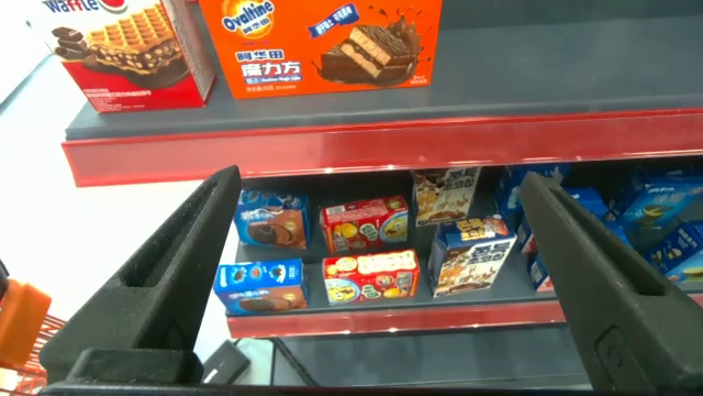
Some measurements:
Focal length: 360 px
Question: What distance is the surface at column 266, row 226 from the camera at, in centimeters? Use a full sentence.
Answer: From the lens, the surface at column 266, row 226 is about 58.8 cm away.

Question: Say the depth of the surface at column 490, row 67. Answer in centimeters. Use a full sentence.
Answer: The surface at column 490, row 67 sits 33.3 cm from the camera.

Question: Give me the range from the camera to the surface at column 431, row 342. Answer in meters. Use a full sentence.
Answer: The distance from the camera to the surface at column 431, row 342 is 0.871 m.

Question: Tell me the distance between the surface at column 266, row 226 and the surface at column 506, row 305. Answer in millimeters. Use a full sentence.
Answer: The distance separating the surface at column 266, row 226 and the surface at column 506, row 305 is roughly 406 mm.

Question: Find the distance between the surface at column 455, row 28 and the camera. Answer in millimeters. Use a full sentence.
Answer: In this image, the depth of the surface at column 455, row 28 is roughly 378 mm.

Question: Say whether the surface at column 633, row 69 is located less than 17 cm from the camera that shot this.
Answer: nope

